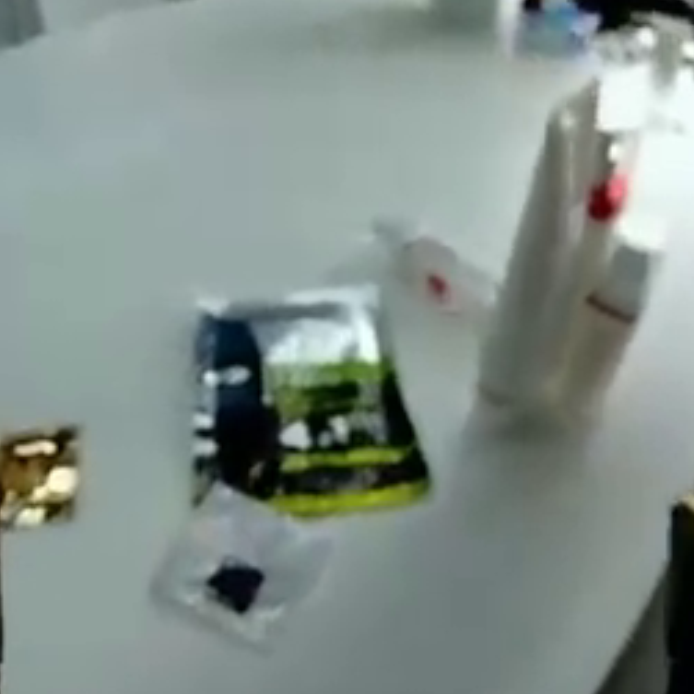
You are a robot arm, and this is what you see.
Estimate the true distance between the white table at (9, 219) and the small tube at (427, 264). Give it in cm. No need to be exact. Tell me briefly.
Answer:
About 36 centimetres apart.
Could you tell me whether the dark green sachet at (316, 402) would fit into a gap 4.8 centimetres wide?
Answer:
No.
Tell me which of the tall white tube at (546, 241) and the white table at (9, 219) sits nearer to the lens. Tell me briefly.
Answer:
The tall white tube, I think.
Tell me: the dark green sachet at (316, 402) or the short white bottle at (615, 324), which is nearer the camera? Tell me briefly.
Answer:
The short white bottle, I think.
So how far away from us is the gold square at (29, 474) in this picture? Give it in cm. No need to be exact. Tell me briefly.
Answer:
It's 27 centimetres away.
